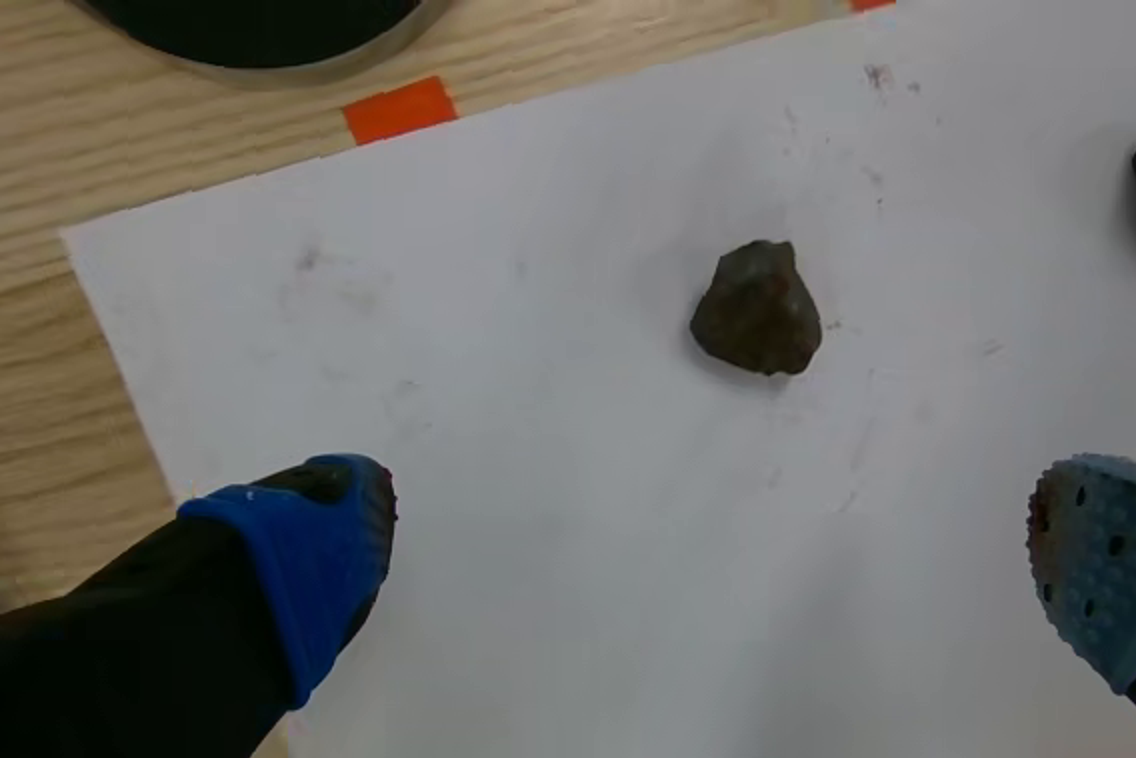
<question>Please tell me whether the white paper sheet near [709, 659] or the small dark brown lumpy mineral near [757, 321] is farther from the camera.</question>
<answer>white paper sheet</answer>
